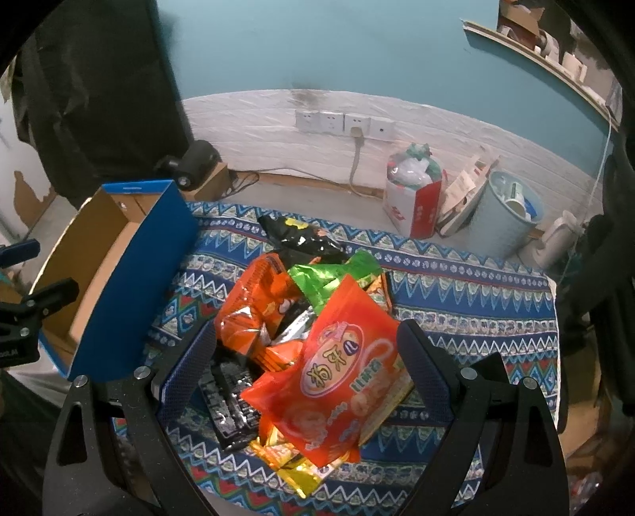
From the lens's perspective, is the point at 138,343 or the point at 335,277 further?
the point at 138,343

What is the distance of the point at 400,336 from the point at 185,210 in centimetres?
35.3

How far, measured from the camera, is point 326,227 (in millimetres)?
360

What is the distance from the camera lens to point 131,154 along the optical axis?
2.165 ft

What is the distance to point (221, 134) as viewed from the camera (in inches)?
35.26

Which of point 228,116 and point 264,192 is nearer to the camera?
point 228,116

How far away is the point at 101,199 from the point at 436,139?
0.940 meters

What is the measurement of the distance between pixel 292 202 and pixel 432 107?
2.074 feet

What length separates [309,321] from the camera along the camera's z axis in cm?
28.4

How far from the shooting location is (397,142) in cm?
72.9

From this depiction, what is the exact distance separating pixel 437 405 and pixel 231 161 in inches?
44.49

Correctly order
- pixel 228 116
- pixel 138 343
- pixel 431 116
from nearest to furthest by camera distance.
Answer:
pixel 138 343 < pixel 431 116 < pixel 228 116

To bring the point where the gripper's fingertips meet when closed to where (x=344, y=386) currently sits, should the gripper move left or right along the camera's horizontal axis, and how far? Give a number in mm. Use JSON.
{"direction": "right", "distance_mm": 29}

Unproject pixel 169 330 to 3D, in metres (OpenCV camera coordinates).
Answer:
(-0.183, 0.097, 0.278)

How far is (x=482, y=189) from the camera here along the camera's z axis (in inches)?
24.53

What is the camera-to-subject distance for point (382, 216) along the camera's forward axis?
0.880 m

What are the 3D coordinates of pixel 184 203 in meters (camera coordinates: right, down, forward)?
(-0.189, -0.082, 0.339)

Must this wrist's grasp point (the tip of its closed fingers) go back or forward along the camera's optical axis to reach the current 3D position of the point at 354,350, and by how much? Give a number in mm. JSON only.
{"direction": "forward", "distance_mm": 64}

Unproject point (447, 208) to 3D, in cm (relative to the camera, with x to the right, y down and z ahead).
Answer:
(48.0, -16.5, 72.8)

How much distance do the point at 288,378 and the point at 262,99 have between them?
2.865 ft

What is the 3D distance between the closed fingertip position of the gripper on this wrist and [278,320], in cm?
14.4

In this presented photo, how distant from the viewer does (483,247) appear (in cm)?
69.9

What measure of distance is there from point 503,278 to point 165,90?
115.7 cm

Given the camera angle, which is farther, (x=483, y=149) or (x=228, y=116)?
(x=228, y=116)

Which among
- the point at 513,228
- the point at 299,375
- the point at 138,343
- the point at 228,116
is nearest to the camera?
the point at 299,375

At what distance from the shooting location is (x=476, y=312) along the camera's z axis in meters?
0.287

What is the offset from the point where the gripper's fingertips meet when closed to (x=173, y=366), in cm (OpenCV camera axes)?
(-4.7, 0.2, -5.9)
